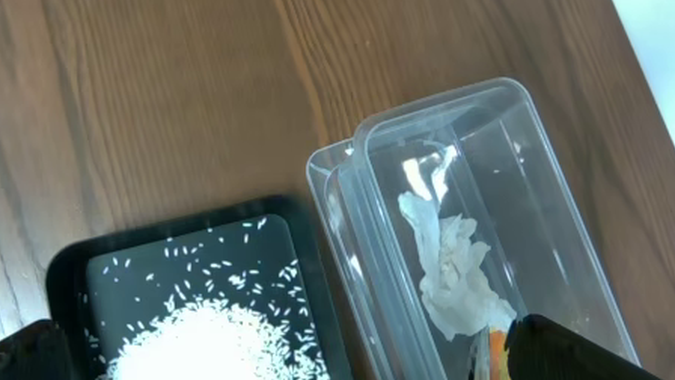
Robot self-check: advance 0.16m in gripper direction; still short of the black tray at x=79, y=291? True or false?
true
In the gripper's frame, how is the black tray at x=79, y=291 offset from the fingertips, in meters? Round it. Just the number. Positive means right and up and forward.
-0.15, -0.17, 0.21
